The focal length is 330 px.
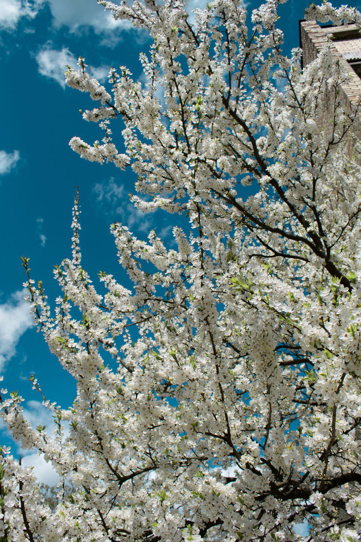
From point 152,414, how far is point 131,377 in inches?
37.7

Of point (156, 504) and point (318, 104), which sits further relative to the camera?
point (318, 104)

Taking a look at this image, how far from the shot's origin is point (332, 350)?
2.26 m

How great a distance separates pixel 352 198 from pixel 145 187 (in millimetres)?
6483

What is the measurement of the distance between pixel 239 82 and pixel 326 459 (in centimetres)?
529

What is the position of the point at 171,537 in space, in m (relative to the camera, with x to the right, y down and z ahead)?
(-0.07, 2.19, 2.64)

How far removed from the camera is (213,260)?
18.1ft

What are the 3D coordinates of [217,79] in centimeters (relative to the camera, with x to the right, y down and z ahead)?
(56, -288, 505)

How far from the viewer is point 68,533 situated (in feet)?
9.94

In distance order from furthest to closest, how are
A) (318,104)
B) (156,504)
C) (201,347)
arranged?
1. (318,104)
2. (201,347)
3. (156,504)

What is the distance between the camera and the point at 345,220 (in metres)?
7.37

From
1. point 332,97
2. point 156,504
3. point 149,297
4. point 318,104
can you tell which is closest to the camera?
point 156,504

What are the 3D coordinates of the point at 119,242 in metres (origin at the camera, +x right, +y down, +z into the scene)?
(-0.90, -0.42, 4.87)

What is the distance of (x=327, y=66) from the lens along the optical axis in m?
5.43

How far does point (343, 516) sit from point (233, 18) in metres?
6.60

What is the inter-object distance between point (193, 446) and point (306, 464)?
3.60ft

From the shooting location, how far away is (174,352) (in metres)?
3.20

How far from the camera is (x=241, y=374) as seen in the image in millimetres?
4408

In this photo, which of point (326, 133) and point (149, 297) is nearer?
point (149, 297)

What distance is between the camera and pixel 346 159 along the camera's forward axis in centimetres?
1039

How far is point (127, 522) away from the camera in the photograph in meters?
3.44

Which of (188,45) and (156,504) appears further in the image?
(188,45)

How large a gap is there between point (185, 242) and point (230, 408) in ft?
9.16
